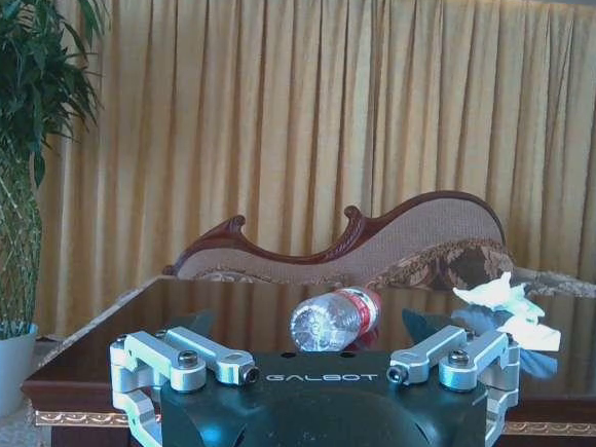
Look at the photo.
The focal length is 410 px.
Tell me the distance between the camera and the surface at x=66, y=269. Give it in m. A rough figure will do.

2.4 meters

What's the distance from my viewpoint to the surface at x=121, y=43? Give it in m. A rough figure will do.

2.4 meters

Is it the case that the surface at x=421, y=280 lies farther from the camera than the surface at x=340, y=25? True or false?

False

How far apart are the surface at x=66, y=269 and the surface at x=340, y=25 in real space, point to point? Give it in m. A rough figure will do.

2.2 meters

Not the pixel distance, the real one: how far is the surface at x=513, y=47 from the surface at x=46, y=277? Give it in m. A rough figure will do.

3.3 meters

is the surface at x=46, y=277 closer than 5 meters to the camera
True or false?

True

